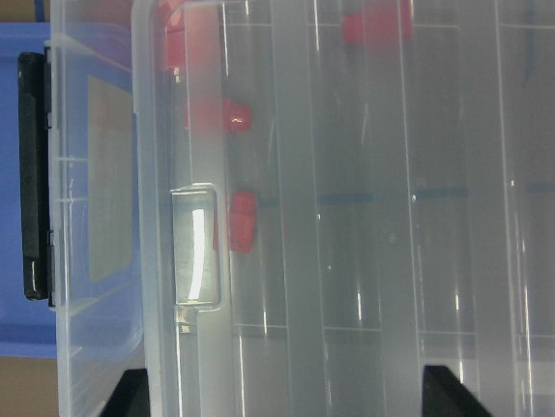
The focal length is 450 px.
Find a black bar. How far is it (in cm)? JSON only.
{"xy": [32, 175], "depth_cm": 31.0}
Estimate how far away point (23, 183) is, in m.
0.31
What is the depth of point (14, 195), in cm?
46.7
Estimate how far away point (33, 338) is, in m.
0.46
